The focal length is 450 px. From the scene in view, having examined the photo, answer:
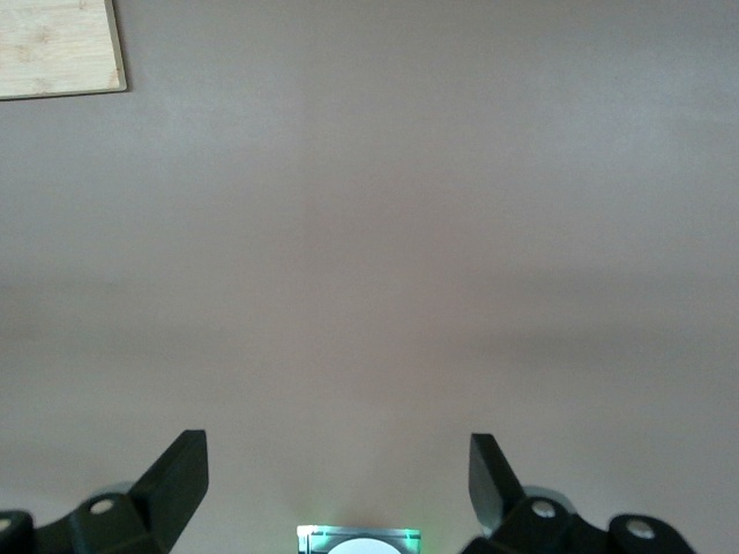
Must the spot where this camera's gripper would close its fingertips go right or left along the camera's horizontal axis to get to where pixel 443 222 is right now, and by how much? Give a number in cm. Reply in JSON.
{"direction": "right", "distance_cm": 10.5}

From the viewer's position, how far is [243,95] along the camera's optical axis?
55.7cm

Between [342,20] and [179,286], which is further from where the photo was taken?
[179,286]

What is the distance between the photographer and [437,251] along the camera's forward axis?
0.599 metres

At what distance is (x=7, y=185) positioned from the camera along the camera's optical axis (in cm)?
59.0

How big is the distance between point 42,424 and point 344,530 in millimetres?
495

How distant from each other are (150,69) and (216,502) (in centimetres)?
63.5

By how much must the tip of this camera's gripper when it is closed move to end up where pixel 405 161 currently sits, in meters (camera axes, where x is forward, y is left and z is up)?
(0.408, -0.054, 0.211)

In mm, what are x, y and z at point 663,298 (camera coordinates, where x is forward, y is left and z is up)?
(607, -399, -27)

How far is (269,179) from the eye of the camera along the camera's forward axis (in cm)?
58.1

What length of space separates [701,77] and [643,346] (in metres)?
0.352

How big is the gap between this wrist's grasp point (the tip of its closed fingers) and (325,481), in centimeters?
58.8

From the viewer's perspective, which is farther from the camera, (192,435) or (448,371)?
(448,371)

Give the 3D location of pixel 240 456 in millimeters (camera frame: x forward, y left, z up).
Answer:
(682, 202, -273)

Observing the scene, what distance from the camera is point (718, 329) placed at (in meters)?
0.616

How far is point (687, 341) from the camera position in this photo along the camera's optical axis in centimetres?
62.1

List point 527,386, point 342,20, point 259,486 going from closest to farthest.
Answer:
1. point 342,20
2. point 527,386
3. point 259,486

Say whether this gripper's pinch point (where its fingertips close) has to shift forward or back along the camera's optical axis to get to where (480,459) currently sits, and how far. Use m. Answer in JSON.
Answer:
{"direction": "back", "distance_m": 0.033}

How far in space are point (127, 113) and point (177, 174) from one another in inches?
3.75

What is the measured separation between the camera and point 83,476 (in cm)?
69.6

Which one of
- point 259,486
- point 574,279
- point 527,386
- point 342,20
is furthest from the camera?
point 259,486

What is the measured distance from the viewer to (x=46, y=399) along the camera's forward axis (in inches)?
26.19

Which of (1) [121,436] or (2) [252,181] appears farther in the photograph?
(1) [121,436]

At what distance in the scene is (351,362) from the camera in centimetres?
64.0

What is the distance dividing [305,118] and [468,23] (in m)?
0.227

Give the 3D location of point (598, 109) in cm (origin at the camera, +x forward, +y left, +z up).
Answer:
(55.1, -28.2, 21.1)

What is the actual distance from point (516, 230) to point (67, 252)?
0.612m
